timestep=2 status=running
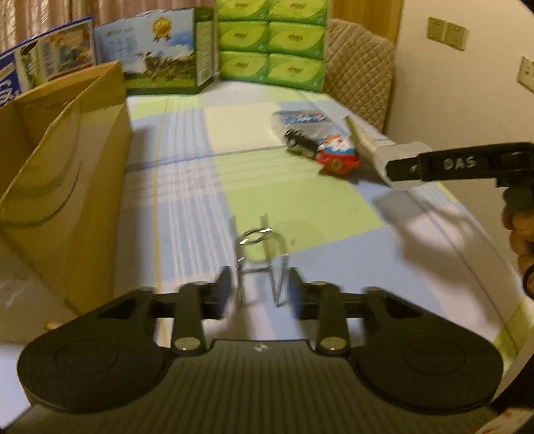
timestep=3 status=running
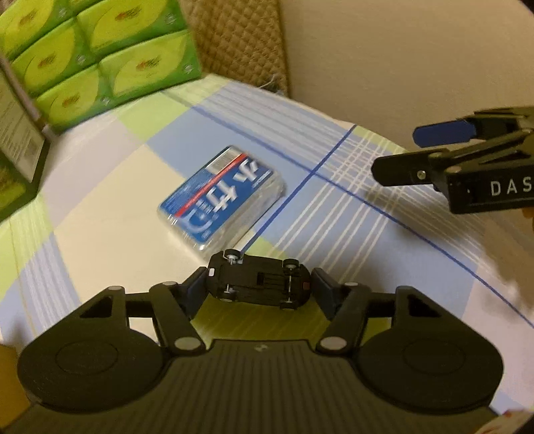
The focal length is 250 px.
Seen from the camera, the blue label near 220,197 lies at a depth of 0.17 m.
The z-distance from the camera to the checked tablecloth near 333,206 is 0.19 m.
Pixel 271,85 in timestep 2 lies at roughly 0.56 m from the camera.
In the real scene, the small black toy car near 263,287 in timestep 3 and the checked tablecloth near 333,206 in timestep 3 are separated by 0.09 m, point to point.
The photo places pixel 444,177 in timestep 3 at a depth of 0.09 m.
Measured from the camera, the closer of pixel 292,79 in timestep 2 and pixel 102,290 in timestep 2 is pixel 102,290 in timestep 2.
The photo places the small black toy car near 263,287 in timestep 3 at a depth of 0.14 m.
